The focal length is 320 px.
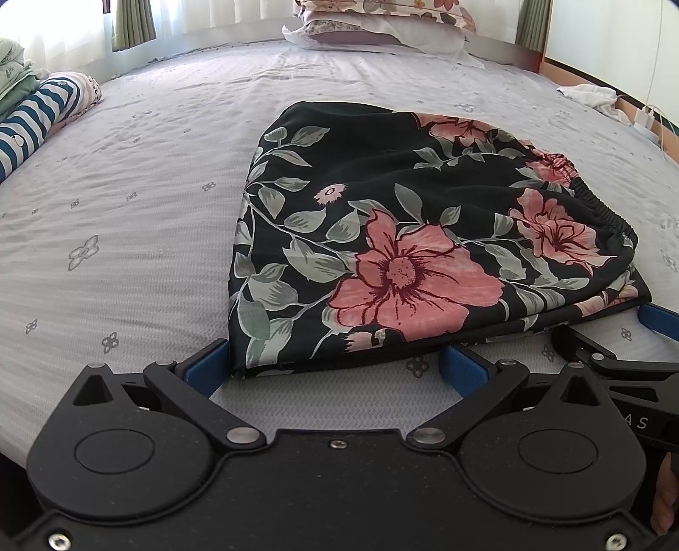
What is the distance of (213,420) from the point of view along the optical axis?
0.063m

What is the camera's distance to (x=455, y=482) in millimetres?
45

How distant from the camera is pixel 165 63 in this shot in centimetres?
113.8

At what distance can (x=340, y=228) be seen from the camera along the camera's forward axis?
199 millimetres

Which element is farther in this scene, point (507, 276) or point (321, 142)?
point (321, 142)

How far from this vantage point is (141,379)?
8.1cm

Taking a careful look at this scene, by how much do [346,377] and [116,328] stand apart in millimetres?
132

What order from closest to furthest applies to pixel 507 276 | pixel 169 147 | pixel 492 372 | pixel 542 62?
1. pixel 492 372
2. pixel 507 276
3. pixel 169 147
4. pixel 542 62

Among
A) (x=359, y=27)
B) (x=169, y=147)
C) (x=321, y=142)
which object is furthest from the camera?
(x=359, y=27)

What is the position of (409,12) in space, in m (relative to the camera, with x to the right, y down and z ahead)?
(0.271, -0.963, 0.897)

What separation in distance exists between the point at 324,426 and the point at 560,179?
0.292m

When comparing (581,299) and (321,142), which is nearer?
(581,299)

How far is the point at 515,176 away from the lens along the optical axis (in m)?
0.247

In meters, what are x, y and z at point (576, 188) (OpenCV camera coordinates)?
(0.227, -0.073, 0.232)

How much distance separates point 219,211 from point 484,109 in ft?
1.668

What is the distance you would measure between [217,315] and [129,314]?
0.058m

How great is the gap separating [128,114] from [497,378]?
69.6 centimetres

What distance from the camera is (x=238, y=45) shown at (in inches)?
48.91

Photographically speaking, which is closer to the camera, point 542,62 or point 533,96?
point 533,96

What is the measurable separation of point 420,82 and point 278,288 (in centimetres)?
65.0

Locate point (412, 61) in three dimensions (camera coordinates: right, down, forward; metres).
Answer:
(0.244, -0.666, 0.860)

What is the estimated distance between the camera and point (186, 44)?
125.8 centimetres

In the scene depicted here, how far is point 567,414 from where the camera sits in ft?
0.182
